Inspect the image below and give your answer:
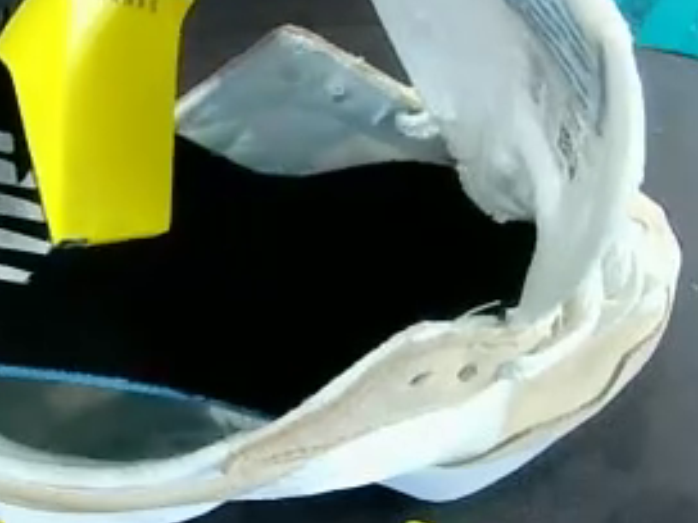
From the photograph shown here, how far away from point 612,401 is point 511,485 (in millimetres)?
67

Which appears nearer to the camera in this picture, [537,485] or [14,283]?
[14,283]

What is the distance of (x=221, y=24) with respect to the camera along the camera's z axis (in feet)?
0.94

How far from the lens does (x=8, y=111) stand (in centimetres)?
7.7

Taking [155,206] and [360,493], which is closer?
[155,206]

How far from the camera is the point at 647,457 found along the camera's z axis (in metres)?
0.21

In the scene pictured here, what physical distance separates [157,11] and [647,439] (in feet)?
0.82

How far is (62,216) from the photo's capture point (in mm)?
72

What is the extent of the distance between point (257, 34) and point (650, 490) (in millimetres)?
306

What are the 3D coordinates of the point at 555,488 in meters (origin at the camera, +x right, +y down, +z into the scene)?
(0.089, 0.087, 0.196)

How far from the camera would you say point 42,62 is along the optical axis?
0.215 ft

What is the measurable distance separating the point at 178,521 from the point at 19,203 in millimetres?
127

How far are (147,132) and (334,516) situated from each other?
0.15 metres

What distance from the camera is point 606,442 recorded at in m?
0.21

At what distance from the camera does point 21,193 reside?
0.253ft

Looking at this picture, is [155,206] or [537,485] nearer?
[155,206]

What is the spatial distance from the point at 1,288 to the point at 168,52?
46mm

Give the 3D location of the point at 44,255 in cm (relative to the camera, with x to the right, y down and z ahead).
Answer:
(-4.9, -0.2, 7.8)

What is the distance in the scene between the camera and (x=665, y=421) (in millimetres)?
223

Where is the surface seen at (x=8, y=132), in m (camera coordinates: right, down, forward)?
(-0.055, -0.024, 0.076)

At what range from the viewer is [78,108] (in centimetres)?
6.8
